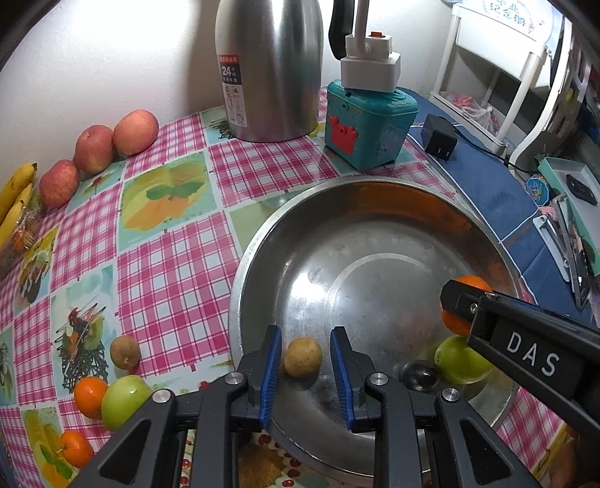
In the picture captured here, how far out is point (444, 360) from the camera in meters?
0.127

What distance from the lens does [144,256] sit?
0.194 meters

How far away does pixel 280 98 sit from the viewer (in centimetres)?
24.0

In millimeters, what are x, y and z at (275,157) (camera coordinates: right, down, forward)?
(-27, -100, 264)

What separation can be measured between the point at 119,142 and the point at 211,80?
17.5 cm

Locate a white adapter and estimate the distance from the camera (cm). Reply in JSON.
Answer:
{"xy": [370, 68], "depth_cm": 16.3}

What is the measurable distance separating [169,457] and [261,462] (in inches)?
4.45

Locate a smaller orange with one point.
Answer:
[77, 449]

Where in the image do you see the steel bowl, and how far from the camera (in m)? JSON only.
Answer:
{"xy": [260, 259], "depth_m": 0.161}

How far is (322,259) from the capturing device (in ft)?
0.631

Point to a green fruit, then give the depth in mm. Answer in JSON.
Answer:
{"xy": [125, 401], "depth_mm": 100}

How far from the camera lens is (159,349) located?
15.1 centimetres

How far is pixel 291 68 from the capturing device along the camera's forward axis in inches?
8.44

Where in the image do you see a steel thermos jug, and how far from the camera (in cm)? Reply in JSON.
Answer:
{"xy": [272, 66], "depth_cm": 20.6}

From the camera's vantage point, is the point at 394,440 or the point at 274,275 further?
the point at 274,275

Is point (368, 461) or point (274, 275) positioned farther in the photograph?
point (274, 275)

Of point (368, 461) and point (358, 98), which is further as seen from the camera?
point (358, 98)

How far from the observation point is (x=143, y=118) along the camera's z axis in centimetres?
25.9

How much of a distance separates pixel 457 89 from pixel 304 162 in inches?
22.88

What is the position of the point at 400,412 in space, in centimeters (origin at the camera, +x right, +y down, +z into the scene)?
(2.9, 4.7, 5.2)

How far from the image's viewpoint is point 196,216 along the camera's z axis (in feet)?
0.711

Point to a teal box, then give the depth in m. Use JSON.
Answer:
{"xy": [370, 125], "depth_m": 0.202}

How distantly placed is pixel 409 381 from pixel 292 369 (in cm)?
7.7
